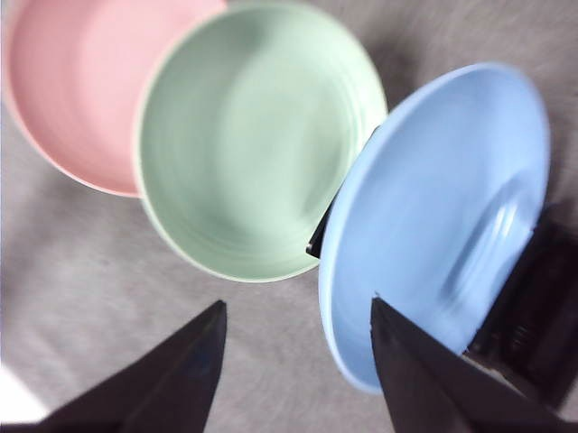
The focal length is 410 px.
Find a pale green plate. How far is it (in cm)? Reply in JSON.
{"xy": [262, 108], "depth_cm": 30.0}
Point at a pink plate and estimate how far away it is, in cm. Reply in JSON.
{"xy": [81, 58], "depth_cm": 33.9}
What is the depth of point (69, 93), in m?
0.338
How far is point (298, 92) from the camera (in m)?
0.309
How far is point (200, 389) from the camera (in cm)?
10.0
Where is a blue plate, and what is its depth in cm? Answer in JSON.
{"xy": [438, 205], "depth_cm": 25.9}
